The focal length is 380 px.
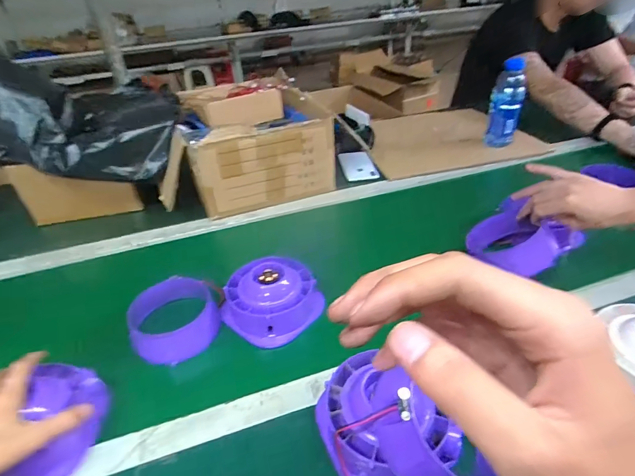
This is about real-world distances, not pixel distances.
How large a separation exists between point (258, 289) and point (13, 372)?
0.948 ft

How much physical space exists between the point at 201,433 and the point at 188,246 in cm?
77.5

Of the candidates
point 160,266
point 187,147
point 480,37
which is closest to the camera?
point 187,147

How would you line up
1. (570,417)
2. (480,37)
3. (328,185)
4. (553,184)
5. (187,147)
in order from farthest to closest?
(480,37)
(328,185)
(187,147)
(553,184)
(570,417)

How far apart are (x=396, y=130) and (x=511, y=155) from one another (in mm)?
311

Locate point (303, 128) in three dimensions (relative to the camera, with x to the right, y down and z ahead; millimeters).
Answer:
(-28, -215, 739)

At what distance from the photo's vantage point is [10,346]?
86.6 cm

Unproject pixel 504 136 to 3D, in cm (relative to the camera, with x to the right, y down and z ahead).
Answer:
(47.5, -25.7, 95.6)

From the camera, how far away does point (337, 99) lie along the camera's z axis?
166.6 centimetres

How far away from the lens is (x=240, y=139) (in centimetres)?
71.8

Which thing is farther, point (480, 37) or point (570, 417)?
point (480, 37)

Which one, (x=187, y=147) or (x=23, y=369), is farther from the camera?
(x=187, y=147)

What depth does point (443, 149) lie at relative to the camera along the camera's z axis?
1.087 meters

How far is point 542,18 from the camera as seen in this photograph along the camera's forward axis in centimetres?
120.7

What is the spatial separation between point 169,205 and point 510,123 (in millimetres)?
831

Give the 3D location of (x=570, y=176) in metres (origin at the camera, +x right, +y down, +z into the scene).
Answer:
(0.351, -0.086, 0.524)

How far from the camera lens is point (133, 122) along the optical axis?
2.480ft

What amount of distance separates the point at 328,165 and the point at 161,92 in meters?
0.464

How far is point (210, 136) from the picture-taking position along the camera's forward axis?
0.704m

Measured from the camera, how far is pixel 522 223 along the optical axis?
601 mm

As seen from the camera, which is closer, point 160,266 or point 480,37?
point 160,266

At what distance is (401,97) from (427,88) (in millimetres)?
174

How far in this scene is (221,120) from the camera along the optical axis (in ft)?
2.765
